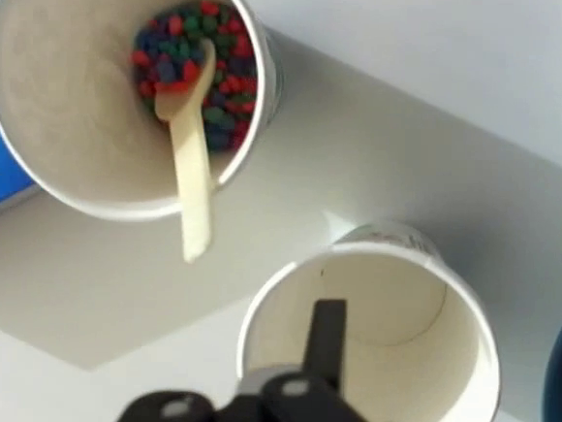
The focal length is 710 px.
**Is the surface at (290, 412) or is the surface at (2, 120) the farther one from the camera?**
The surface at (2, 120).

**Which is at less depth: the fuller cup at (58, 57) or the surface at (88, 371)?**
The fuller cup at (58, 57).

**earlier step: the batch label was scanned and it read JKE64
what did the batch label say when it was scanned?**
the batch label read JKE64.

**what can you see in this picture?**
two cups, a spoon, small coloured bits, part of a gripper, blue things at the edges

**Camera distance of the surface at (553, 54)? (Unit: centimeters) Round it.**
31 cm.

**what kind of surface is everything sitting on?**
a plain, pale flat surface

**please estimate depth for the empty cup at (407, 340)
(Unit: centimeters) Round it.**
34 cm.

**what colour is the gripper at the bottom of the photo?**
it's mostly black.

